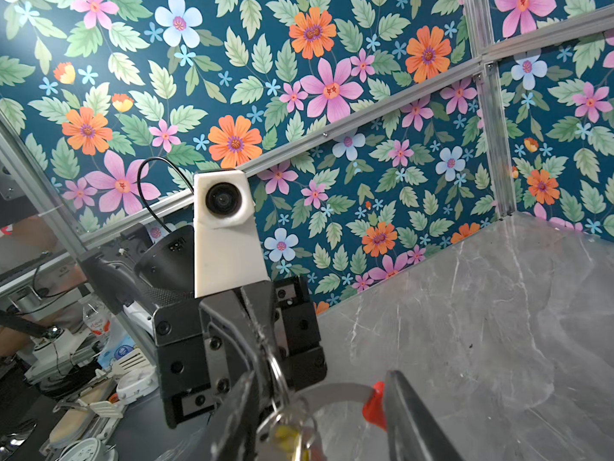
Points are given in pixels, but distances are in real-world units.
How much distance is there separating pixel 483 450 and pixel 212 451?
1.515ft

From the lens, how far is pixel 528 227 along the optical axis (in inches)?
27.39

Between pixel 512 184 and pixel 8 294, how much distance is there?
1280mm

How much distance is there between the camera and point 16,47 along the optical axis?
55.0 cm

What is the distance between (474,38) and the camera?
670mm

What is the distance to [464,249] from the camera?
729mm

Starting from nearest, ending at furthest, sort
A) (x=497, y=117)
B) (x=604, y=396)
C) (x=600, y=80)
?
(x=604, y=396) → (x=600, y=80) → (x=497, y=117)

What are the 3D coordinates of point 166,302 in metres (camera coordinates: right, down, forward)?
(-0.115, 0.055, 0.247)

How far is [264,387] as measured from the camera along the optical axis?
122 millimetres

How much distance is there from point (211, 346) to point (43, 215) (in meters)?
0.675

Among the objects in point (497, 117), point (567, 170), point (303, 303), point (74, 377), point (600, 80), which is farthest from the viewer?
point (74, 377)

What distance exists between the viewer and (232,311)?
0.519 feet

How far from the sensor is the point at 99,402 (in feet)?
2.386

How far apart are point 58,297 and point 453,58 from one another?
3.681 feet

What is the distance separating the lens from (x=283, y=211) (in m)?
0.739

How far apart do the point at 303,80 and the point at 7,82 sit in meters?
0.565

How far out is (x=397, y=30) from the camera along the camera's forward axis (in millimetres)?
649

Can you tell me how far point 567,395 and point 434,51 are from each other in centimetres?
68.5

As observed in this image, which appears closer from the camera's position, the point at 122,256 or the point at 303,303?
the point at 303,303

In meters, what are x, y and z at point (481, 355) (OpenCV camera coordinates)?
(0.296, 0.197, 0.484)

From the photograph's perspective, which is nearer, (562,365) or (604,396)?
(604,396)

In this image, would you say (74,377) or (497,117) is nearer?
(497,117)

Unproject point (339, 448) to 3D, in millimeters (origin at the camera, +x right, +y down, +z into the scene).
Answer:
(52, 318, 462)
